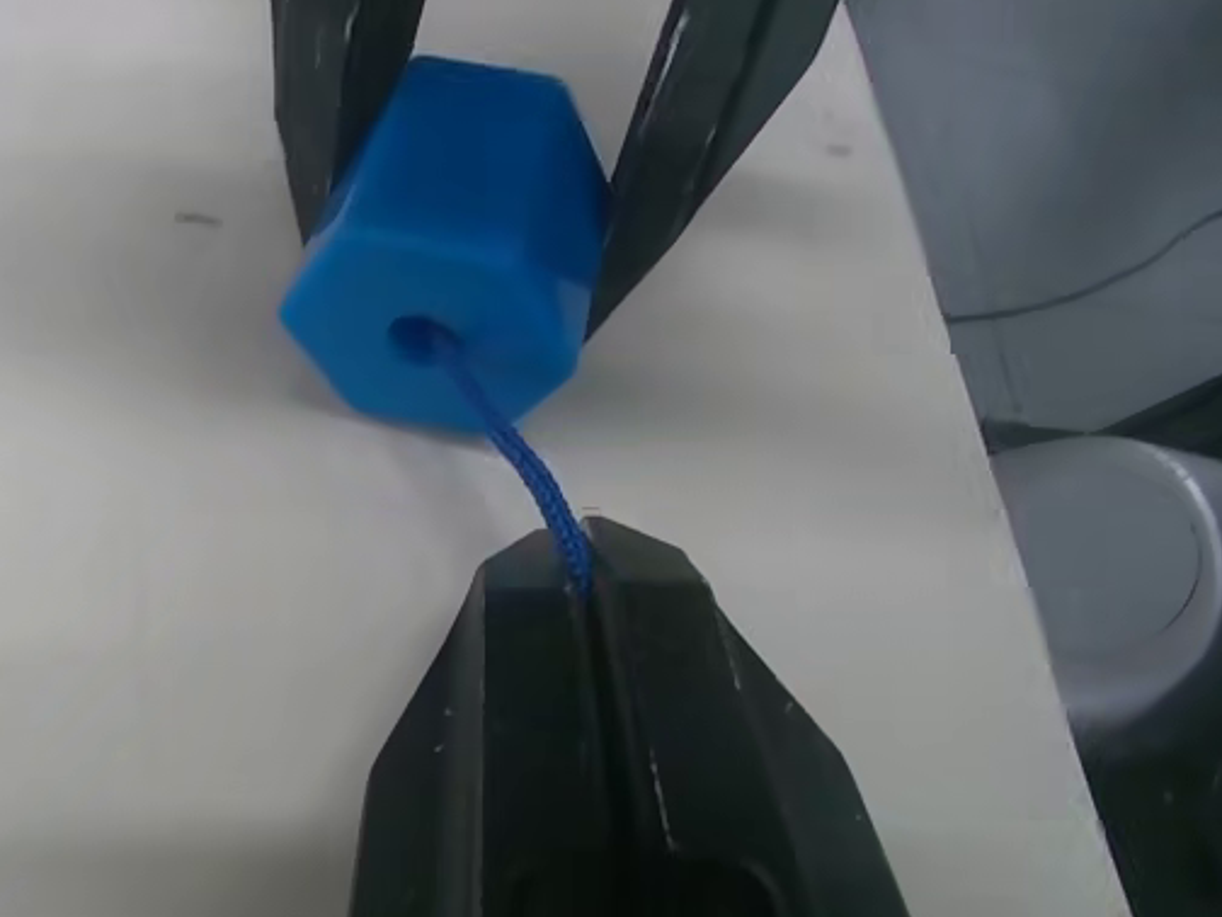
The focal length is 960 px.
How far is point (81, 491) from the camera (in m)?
0.109
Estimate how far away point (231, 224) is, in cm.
13.4
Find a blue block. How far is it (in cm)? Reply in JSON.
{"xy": [461, 226], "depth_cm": 9.1}
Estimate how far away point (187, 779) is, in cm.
9.4
